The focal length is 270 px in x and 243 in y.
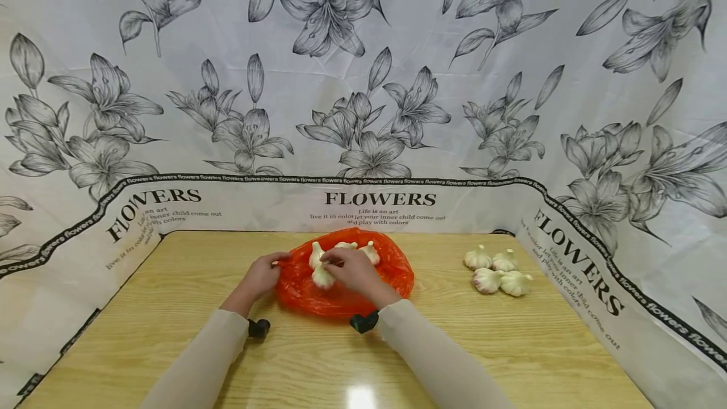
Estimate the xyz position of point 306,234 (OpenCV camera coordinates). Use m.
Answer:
(-0.133, 0.096, 0.781)

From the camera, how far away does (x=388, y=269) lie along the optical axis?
0.639m

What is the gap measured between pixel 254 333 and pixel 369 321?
223 millimetres

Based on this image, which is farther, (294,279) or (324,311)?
(294,279)

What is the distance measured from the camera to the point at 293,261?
62.0 centimetres

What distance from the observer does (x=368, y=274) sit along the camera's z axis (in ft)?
1.577

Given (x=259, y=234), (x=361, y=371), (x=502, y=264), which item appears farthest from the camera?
(x=259, y=234)

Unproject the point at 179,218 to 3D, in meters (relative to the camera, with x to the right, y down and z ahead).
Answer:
(-0.479, 0.043, 0.757)

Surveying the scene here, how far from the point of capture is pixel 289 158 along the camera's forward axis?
65.5cm

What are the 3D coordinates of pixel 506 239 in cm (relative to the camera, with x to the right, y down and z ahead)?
(44.9, 11.3, 80.0)

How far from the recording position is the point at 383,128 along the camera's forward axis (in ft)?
2.044

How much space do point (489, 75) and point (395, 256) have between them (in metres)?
0.466

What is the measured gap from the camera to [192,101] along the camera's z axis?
1.864ft

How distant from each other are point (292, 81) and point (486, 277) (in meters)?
0.624

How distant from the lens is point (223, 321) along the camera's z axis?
43.3 cm

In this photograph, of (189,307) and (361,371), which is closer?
(361,371)

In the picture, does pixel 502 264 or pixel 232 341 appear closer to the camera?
pixel 232 341

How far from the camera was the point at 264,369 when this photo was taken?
475 mm

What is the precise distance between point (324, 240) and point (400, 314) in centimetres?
30.0

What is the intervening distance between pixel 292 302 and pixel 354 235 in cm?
23.7

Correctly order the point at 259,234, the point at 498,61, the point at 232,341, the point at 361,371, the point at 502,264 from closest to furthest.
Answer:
1. the point at 232,341
2. the point at 361,371
3. the point at 498,61
4. the point at 502,264
5. the point at 259,234

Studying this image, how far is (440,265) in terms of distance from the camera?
69.3 centimetres

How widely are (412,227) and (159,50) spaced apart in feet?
2.363
